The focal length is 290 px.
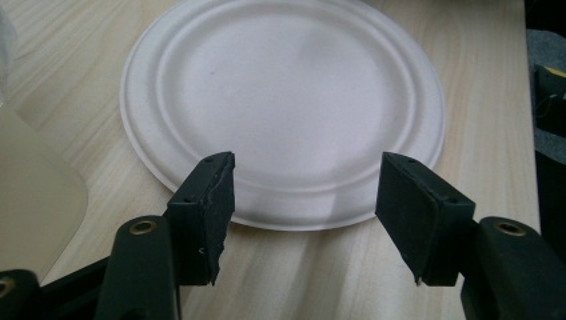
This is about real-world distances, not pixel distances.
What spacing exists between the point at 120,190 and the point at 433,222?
12.9cm

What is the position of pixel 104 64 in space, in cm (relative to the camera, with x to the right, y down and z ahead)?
(-10.4, -5.6, 16.8)

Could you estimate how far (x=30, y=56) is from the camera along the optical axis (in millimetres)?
166

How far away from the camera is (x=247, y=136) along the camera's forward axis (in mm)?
152

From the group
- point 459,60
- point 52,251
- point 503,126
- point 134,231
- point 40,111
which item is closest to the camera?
point 134,231

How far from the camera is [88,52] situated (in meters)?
0.172

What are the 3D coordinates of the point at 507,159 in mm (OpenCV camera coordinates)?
(124, -1, 159)

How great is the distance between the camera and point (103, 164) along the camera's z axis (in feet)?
0.457

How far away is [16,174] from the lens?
90 mm

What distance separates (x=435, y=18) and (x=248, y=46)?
0.143 meters

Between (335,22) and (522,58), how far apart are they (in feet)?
0.438

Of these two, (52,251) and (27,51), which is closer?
(52,251)

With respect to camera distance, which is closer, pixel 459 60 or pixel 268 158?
pixel 268 158

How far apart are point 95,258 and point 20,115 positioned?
90mm

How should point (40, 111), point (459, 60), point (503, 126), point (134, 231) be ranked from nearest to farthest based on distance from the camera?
point (134, 231)
point (40, 111)
point (503, 126)
point (459, 60)

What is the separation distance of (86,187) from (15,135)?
4.9 cm

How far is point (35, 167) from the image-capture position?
0.097 m

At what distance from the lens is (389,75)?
6.87 inches

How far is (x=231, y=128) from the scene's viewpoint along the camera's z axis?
0.153 m

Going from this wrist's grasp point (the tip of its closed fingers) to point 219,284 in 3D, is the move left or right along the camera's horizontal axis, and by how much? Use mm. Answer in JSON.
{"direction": "left", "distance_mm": 36}

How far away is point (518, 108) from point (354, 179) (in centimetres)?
12.2

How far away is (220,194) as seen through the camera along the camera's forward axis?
0.081 meters

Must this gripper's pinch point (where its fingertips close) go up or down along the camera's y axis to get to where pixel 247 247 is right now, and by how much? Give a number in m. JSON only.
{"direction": "down", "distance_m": 0.031}

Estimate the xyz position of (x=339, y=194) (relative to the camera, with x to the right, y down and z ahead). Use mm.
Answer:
(27, 16, 139)

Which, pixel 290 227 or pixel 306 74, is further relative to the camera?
pixel 306 74

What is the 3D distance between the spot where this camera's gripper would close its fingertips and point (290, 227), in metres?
0.025

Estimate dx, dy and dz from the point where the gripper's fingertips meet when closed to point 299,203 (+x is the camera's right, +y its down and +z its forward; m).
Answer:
(-0.002, 0.012, 0.019)
